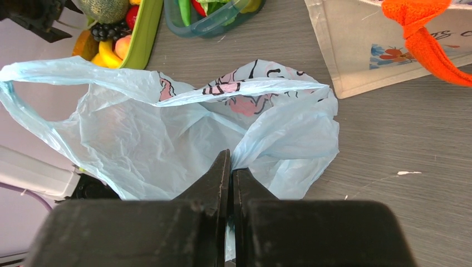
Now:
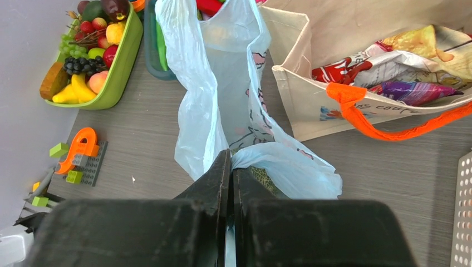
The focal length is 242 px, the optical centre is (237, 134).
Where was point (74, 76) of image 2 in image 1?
[101, 43]
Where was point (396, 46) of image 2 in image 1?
out of view
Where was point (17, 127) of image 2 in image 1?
[58, 98]
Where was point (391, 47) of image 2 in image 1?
out of view
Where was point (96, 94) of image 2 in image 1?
[121, 59]
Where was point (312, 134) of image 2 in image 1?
[359, 89]
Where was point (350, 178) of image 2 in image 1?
[408, 141]
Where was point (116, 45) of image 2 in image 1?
[137, 5]
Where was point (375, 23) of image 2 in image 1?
out of view
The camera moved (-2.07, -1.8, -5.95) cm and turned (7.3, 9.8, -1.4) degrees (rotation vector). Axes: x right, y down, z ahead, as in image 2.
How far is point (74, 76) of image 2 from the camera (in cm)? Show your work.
Same point in image 1: (101, 43)
Lens distortion: small
Corrected for the turn = (101, 43) rotated by (-7.3, -9.8, 1.4) degrees = (50, 64)
Shift in x = 50 - 74 = -24 px
Pixels from centre = 50 - 237 = -187 px
Depth = (focal length * move right - pixels from centre * move ahead) / shift = (242 * (-2.07) - (-187) * (-5.95)) / (-24) = (-500.94 - 1112.65) / (-24) = -1613.59 / (-24) = 67.2 cm
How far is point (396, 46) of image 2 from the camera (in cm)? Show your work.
Same point in image 1: out of view, so can't triangulate
Depth ≈ 39.4 cm
